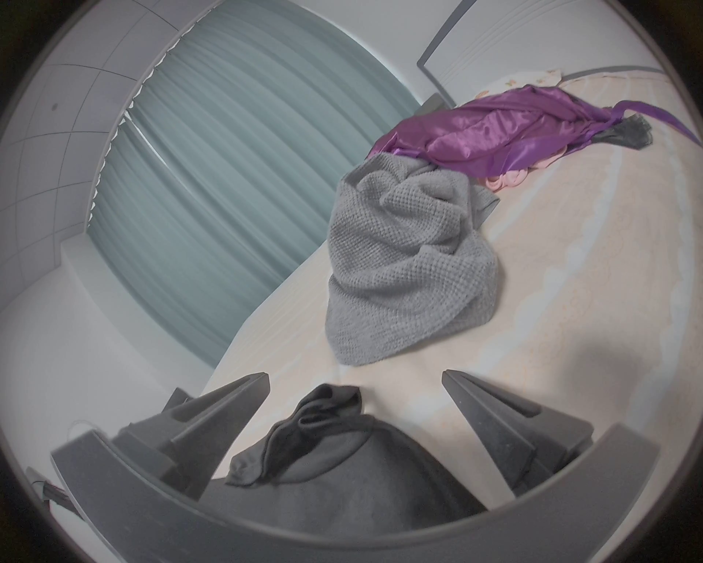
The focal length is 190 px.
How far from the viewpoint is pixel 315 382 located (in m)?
0.181

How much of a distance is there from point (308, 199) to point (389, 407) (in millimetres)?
1360

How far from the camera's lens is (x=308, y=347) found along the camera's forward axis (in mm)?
251

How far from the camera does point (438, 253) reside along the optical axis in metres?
0.100

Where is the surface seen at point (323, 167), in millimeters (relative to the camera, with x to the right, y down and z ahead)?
(-188, -773, 1172)

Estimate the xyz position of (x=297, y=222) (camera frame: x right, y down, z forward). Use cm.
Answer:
(-38.8, -42.6, 131.4)

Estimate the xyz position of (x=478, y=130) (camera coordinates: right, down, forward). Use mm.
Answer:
(152, -180, 162)

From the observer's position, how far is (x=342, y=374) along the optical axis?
162 millimetres

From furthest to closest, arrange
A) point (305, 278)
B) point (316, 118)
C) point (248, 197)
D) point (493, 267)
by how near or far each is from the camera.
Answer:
point (248, 197)
point (316, 118)
point (305, 278)
point (493, 267)

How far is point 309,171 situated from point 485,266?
4.466 ft

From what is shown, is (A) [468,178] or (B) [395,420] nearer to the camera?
(B) [395,420]

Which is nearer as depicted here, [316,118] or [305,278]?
[305,278]

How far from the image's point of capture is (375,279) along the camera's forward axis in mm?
123

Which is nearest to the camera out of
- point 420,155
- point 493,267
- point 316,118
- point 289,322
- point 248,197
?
point 493,267

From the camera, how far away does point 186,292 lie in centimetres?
151.7

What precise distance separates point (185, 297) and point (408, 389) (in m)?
2.236

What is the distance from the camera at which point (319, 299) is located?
14.43 inches

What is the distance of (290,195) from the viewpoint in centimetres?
123.3

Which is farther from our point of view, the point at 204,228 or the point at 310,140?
the point at 204,228

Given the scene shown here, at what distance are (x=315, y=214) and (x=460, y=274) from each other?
133.5 centimetres

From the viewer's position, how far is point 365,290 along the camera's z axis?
132 mm

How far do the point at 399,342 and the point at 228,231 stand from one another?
5.266 ft

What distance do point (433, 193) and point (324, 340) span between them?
198 millimetres
